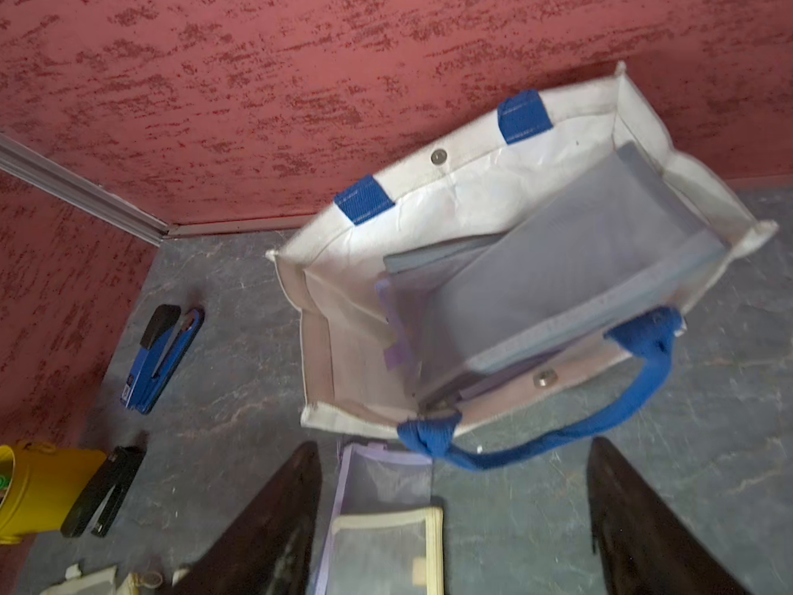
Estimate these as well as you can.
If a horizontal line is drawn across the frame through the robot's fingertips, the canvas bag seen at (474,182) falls above it.
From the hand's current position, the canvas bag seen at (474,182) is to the right.
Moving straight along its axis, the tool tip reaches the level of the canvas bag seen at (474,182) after 27 cm.
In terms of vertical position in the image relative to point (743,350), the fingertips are further down.
